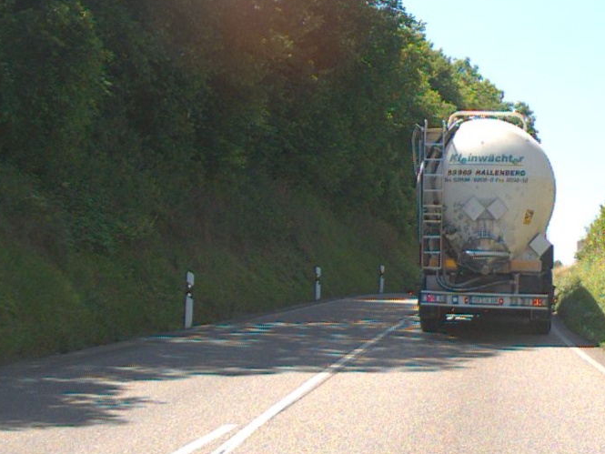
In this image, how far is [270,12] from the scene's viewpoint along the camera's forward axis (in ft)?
120

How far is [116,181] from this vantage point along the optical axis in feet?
104

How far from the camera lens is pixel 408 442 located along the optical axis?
12.6 metres

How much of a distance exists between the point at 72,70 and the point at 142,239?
451cm

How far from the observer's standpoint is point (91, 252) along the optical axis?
28.3 metres

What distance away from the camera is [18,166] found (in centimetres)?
2853

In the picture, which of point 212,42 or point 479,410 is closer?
point 479,410

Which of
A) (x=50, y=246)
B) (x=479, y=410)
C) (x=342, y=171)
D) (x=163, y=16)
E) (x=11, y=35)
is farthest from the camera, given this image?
(x=342, y=171)

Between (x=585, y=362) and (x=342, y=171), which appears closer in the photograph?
(x=585, y=362)

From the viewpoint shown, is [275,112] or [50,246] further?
[275,112]

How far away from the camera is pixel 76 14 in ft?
94.2

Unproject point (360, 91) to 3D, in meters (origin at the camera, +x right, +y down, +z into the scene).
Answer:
(2.13, -4.70, 53.76)

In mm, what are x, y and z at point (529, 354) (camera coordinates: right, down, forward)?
(3601, 1933, 23217)

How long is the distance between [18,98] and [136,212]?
3.88m

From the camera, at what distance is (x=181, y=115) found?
37.1 metres

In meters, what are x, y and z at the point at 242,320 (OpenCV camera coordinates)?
(-1.23, 1.86, 30.94)

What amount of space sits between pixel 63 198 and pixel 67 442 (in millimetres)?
17111

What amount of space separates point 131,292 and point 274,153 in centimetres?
2232

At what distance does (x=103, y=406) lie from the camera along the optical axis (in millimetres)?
15335

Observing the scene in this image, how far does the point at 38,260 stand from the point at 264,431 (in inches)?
498

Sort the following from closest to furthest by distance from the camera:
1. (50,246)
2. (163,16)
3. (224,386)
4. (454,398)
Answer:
(454,398), (224,386), (50,246), (163,16)

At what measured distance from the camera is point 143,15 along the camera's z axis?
34.2 metres

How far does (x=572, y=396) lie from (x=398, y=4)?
38299 millimetres
